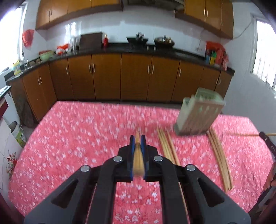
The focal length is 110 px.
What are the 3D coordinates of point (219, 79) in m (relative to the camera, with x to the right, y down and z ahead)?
(1.360, -0.552, 1.311)

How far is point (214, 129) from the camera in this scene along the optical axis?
350mm

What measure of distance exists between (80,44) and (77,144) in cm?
186.6

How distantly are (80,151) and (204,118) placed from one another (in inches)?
14.28

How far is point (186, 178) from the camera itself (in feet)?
0.193

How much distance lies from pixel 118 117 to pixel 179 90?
135.1 cm

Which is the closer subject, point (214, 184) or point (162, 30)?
point (214, 184)

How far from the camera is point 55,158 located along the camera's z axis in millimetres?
203

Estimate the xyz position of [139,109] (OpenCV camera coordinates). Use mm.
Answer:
(8, -12, 410)

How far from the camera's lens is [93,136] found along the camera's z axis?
0.288 m

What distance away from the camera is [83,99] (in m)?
1.493

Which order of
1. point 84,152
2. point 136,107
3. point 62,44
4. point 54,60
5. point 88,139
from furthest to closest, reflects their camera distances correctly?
point 62,44
point 54,60
point 136,107
point 88,139
point 84,152

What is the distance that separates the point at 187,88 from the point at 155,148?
159.3 cm

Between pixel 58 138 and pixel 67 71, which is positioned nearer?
pixel 58 138

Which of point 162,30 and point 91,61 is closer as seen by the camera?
point 91,61

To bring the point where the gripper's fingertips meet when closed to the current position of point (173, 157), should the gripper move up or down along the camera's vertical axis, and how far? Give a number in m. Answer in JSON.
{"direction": "down", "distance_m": 0.084}

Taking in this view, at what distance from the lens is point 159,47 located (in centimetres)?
131.7

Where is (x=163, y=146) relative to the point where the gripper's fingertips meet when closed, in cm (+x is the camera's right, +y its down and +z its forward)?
(7.2, 5.9, 14.9)

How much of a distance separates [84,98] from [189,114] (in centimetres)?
155.7

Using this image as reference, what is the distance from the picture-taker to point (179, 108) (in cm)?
156.2

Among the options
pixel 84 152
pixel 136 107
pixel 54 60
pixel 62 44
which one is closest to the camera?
pixel 84 152

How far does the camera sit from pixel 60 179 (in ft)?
0.530

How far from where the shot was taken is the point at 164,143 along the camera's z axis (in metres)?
0.290

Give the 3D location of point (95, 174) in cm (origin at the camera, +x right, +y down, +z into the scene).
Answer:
(-3.2, 4.7, 6.5)

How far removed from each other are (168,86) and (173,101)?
28.6 centimetres

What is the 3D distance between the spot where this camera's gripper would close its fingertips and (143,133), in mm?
189

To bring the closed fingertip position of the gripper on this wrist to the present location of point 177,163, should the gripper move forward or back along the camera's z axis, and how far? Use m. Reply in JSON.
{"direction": "forward", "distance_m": 0.104}
